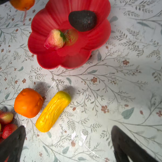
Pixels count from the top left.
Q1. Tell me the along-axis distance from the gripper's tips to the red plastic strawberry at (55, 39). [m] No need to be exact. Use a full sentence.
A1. The red plastic strawberry at (55, 39) lies ahead of the gripper tips, along the gripper axis, by 0.22 m.

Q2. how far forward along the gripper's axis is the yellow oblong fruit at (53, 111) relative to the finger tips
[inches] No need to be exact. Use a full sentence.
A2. To be level with the yellow oblong fruit at (53, 111), the gripper must still advance 4 in.

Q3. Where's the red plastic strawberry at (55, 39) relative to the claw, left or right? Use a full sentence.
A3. To reach the red plastic strawberry at (55, 39), the hand has to go left.

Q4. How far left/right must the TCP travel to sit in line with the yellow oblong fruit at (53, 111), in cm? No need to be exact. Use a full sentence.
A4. The off-center distance of the yellow oblong fruit at (53, 111) from the gripper centerline is 3 cm left.

